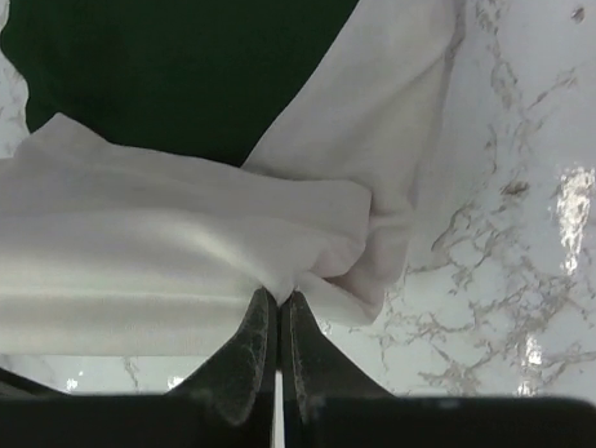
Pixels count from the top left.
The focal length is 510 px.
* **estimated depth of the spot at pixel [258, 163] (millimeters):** 294
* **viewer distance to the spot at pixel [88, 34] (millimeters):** 324
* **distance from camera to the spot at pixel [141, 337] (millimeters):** 167
